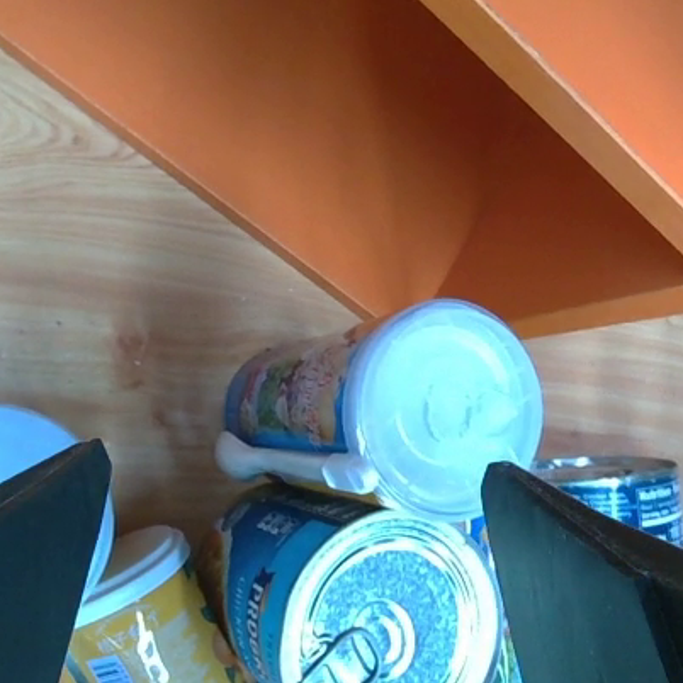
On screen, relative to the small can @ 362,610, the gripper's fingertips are higher.
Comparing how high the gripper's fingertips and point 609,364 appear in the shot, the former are lower.
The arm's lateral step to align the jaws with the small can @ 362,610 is 1 inch to the right.
